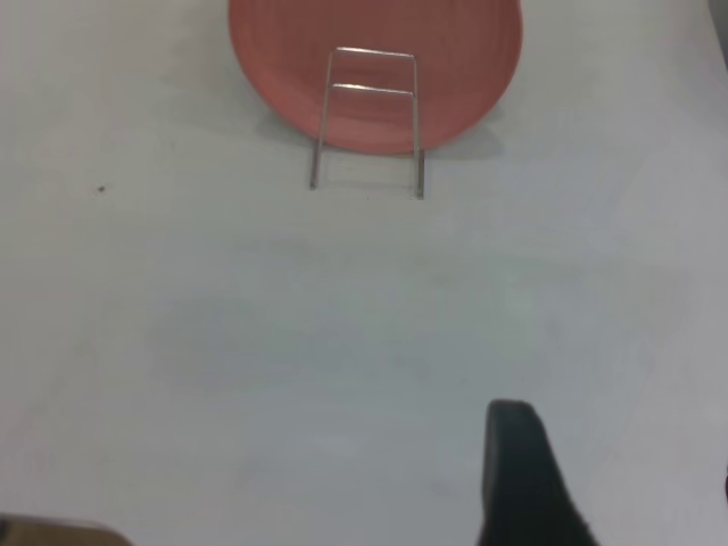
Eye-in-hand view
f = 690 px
[request] Depth of the point at <30, 306> from the viewer? Roughly is fine. Reply in plain English.
[reply] The camera is 49 cm from the point at <30, 306>.
[request] How far from the camera would you say the plate rack at pixel <373, 89> is? Roughly is fine. Reply in plain English.
[reply] The camera is 56 cm from the plate rack at pixel <373, 89>.
[request] Checking: how far is the pale worktop at pixel <229, 342> from the plate rack at pixel <373, 89>? Roughly is fine. Reply in plain English.
[reply] About 24 cm apart.
[request] What is the depth value of the salmon-pink plate at pixel <455, 68>? Roughly is fine. Reply in plain English.
[reply] About 56 cm from the camera.
[request] What depth does the camera see the pale worktop at pixel <229, 342> at? Roughly is fine. Reply in plain English.
[reply] It's 48 cm away.
[request] I want to know how far the point at <422, 510> is from the camera. Roughly is fine. Reply in plain English.
[reply] Estimated at 42 cm.
[request] How far away does the point at <183, 414> sit from the point where this was shot? Roughly is fine. Reply in plain English.
[reply] That's 45 cm.
